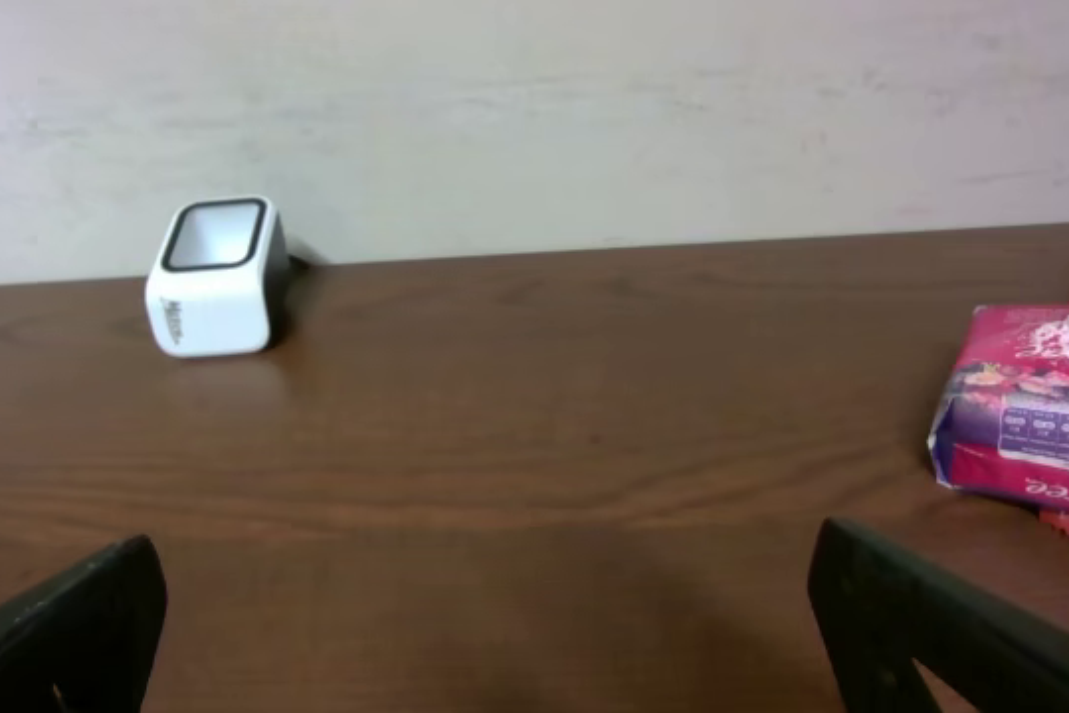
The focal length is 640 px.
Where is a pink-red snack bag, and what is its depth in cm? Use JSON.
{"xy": [1020, 444], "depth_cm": 29.3}
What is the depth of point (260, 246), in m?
0.48
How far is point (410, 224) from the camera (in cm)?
60.4
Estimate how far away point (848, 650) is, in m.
0.09
